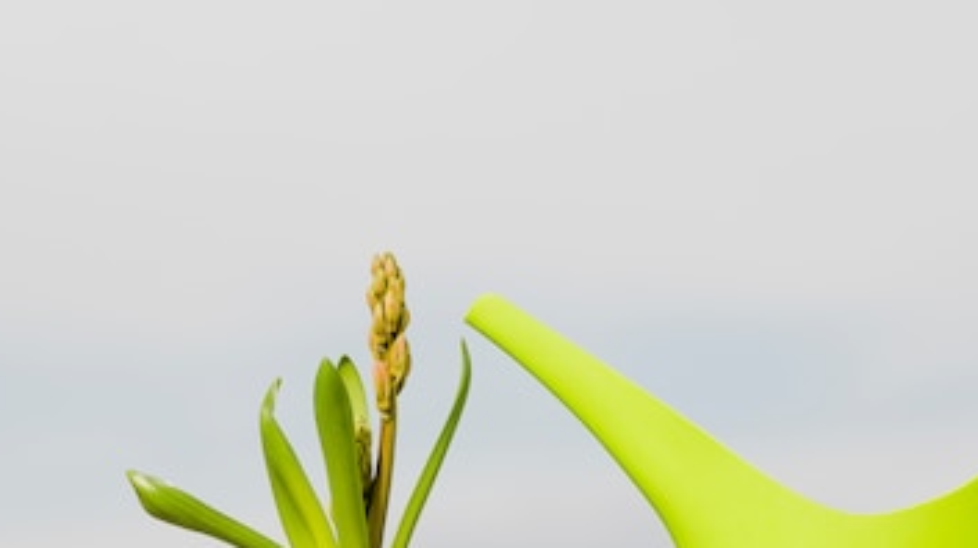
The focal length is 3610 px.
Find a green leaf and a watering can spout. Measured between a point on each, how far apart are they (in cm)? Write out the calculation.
Green leaf: pixel (416, 510), depth ≈ 165.5 cm
Watering can spout: pixel (633, 424), depth ≈ 167.3 cm
Offset across the image ≈ 10.8 cm
Depth offset = 167.3 − 165.5 = 1.8 cm
Total distance = √(offset across the image² + depth offset²) = √(10.8² + 1.8²) = 10.9 cm
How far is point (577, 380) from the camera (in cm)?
168.1
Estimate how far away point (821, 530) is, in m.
1.632
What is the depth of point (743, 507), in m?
1.648
